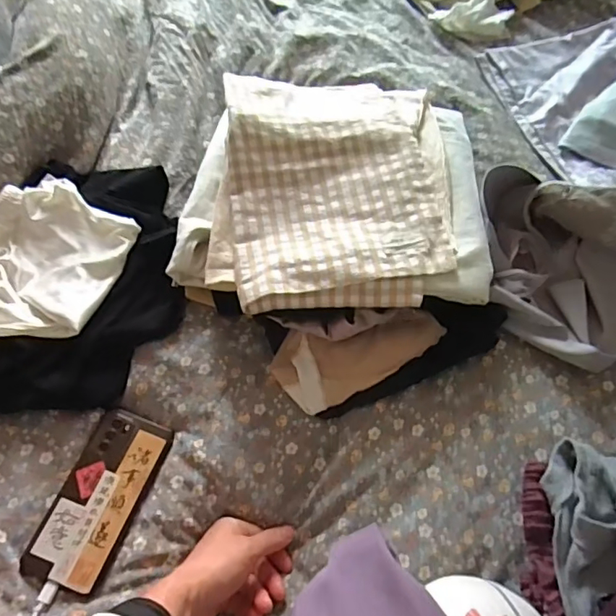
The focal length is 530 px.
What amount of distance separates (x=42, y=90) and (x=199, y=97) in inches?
7.89

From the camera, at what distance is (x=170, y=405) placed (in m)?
0.56

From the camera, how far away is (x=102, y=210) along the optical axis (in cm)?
62.2

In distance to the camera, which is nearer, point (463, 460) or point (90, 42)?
point (463, 460)

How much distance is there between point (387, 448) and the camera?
52.3 centimetres

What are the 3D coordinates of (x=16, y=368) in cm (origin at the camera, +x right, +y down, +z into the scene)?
(-29.4, 6.1, 53.2)

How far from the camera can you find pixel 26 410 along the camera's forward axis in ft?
1.79

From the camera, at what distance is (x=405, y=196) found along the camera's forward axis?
1.910ft

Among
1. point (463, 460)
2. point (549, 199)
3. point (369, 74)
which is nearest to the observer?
point (463, 460)

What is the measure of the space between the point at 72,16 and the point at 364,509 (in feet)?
2.40

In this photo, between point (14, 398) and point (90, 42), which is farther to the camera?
point (90, 42)

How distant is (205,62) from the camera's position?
0.78 meters

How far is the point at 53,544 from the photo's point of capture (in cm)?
49.0

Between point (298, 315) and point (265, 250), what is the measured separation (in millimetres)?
81

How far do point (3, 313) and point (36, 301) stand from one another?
3.3 cm

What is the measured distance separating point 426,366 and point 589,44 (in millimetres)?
622

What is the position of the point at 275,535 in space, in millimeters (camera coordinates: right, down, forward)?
(-30, 213, 495)

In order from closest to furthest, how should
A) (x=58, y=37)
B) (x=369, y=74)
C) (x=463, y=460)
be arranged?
(x=463, y=460), (x=58, y=37), (x=369, y=74)

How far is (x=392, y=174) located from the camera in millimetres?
600

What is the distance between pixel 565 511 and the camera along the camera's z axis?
450 mm

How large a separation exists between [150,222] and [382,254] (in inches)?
11.04

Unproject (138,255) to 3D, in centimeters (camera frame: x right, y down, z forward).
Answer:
(-19.7, -6.1, 61.3)

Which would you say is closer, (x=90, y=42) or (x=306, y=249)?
(x=306, y=249)
